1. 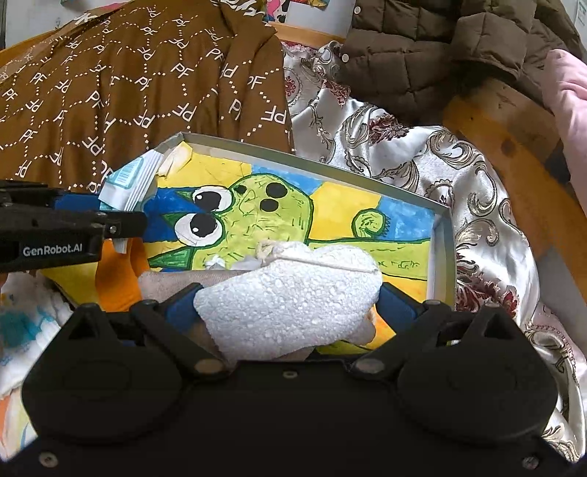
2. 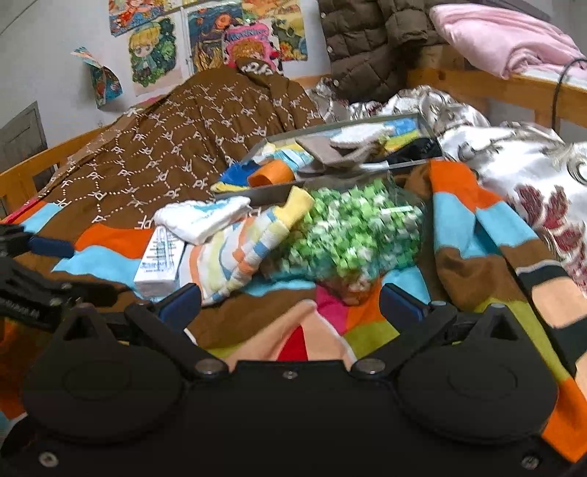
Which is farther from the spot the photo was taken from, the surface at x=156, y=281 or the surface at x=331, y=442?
surface at x=156, y=281
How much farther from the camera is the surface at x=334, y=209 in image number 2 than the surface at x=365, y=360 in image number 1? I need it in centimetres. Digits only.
27.0
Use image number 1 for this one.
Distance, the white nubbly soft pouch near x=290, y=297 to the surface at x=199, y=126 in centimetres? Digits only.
35.1
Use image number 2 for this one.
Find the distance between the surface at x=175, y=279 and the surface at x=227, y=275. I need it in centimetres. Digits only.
7.4
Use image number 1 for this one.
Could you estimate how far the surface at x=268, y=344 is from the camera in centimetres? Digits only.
11.4
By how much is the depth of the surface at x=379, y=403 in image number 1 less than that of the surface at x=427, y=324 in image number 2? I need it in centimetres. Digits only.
3.2
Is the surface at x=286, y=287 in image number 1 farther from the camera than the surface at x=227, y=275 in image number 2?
No.
